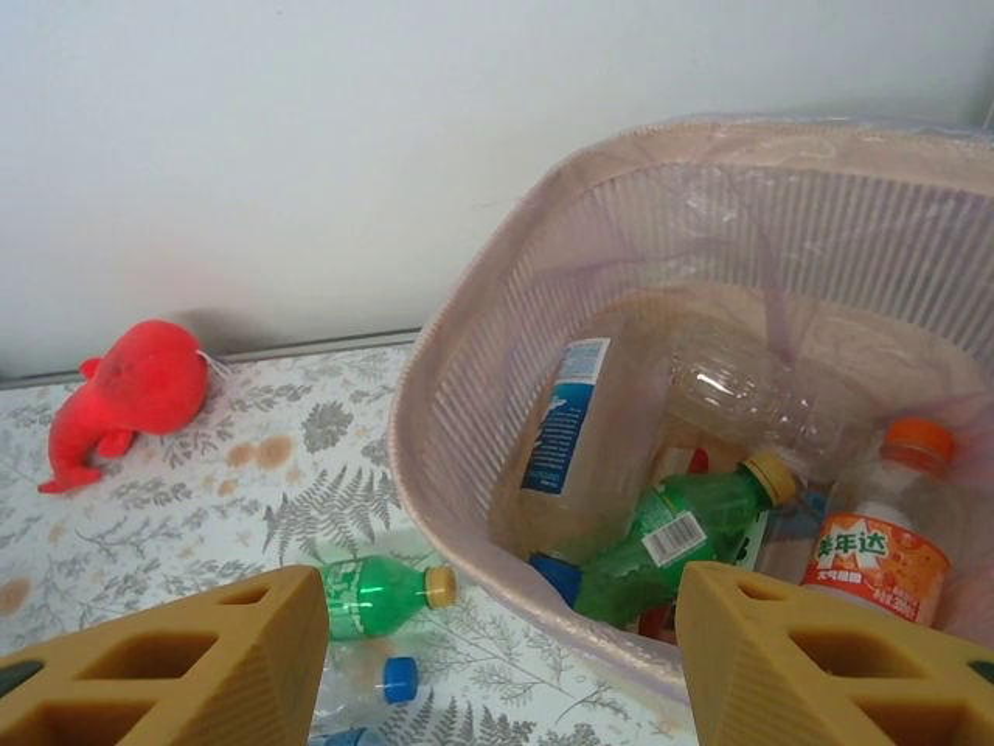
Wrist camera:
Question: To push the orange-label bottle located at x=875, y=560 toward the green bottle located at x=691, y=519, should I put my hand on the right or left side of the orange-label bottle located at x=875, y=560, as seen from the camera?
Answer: Right

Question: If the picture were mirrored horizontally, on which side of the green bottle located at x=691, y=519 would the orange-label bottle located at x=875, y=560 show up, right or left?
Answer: Left

